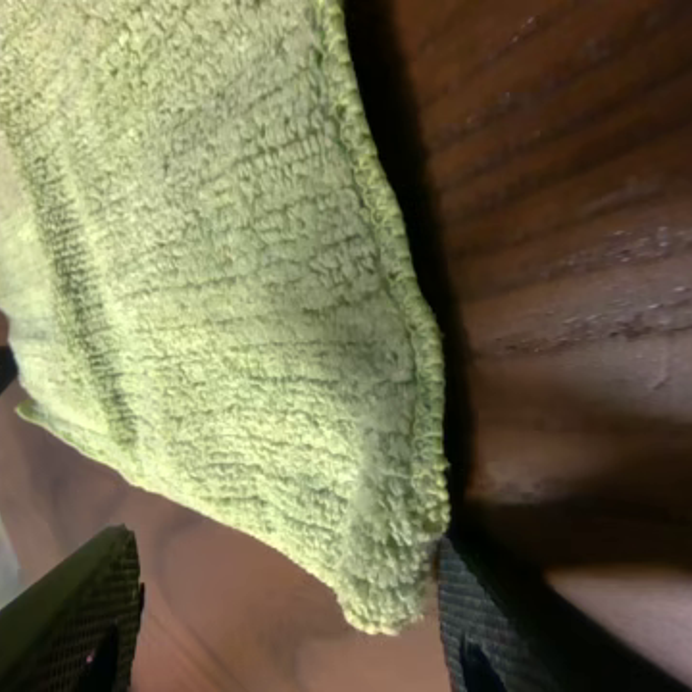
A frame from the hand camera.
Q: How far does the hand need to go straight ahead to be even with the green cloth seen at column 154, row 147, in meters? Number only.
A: 0.056
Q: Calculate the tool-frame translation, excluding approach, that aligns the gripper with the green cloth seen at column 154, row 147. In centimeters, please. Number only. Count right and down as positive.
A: [-2.7, -5.5]
